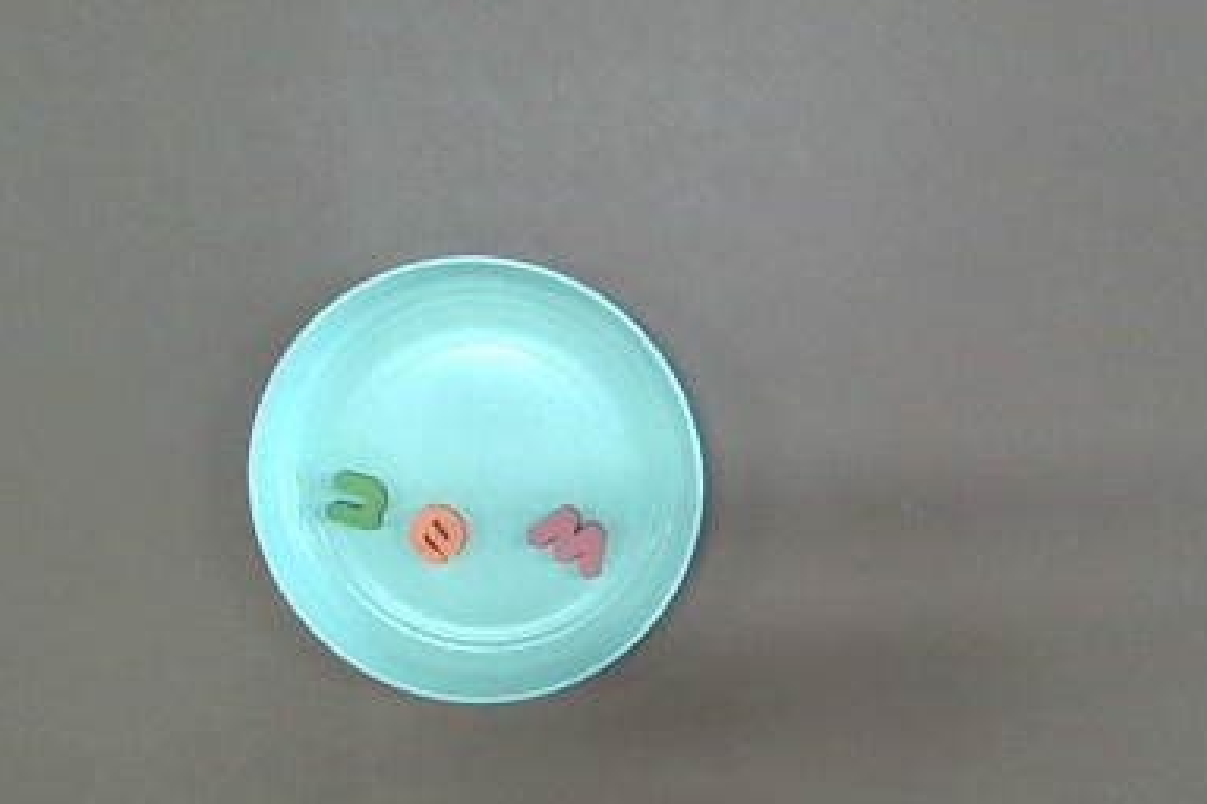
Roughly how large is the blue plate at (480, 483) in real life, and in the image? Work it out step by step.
True span ≈ 19.7 cm
Edges: (250, 479), (701, 479)
Apparent span = 701 - 250 = 451 px
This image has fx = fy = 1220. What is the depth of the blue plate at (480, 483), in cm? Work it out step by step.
Distance = focal length × true span / apparent span = 1220 × 19.7 / 451 = 53.3 cm
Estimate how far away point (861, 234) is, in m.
0.543
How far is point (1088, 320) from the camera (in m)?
0.548
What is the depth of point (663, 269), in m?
0.545
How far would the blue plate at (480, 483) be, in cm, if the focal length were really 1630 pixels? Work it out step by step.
Distance = focal length × true span / apparent span = 1630 × 19.7 / 451 = 71.2 cm
